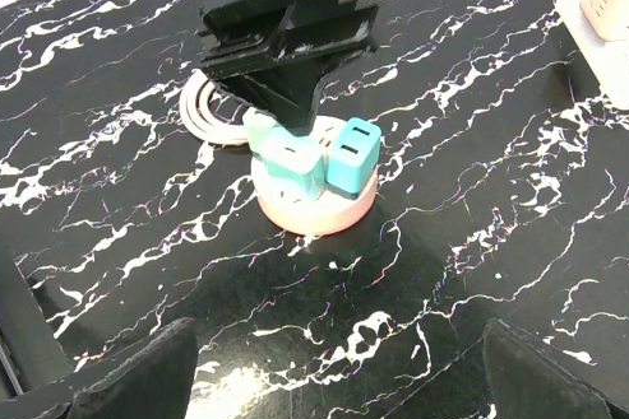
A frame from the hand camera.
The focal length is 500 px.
claw tip to the teal plug at (355, 150) distance - 22.0 cm.
